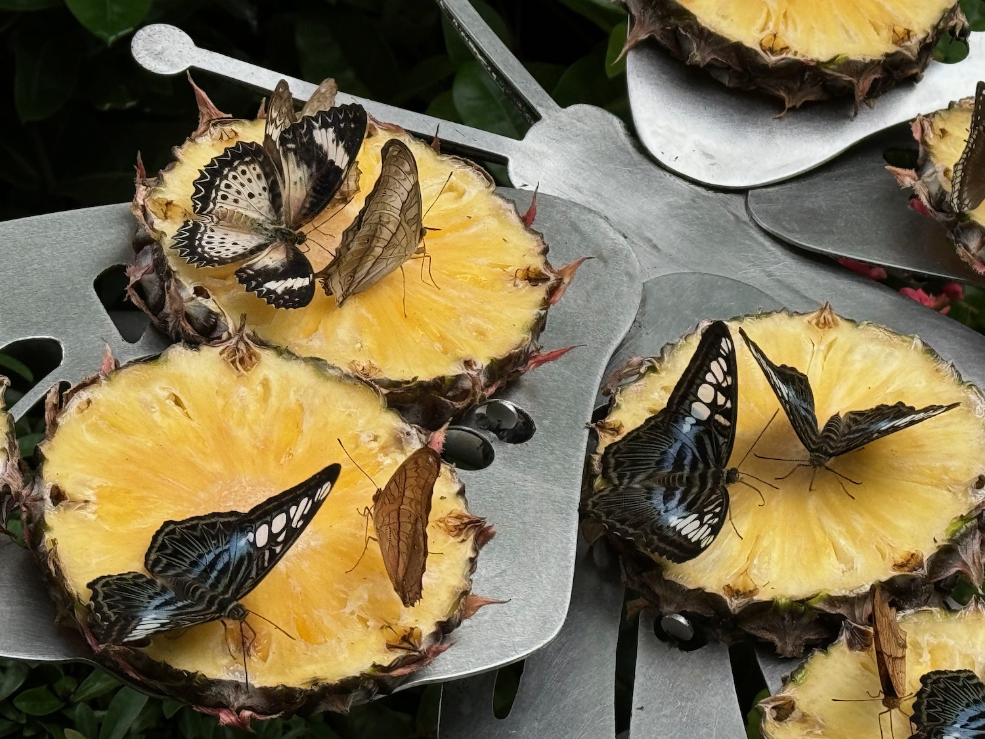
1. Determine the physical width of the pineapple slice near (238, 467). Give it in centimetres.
13 centimeters.
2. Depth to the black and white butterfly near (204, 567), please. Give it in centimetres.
42 centimeters.
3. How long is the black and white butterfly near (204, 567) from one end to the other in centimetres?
7 centimeters.
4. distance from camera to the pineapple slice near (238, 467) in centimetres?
46 centimeters.
